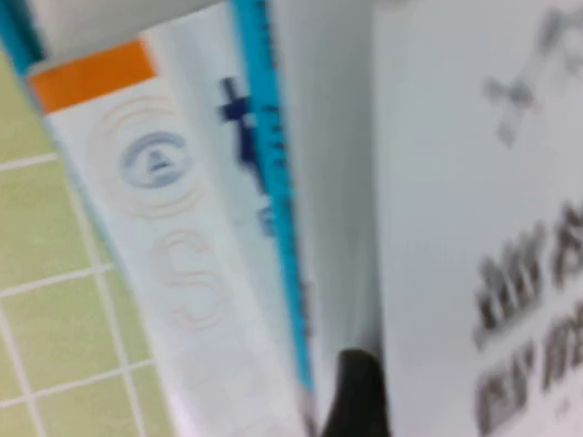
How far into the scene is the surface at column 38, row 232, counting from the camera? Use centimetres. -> 34.8 centimetres
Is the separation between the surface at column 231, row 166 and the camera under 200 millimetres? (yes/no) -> yes
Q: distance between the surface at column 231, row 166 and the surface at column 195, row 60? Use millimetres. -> 25 millimetres
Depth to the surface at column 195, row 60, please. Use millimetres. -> 143 millimetres
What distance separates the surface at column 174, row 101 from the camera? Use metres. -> 0.144 metres
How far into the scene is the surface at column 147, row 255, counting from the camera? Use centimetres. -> 15.2 centimetres
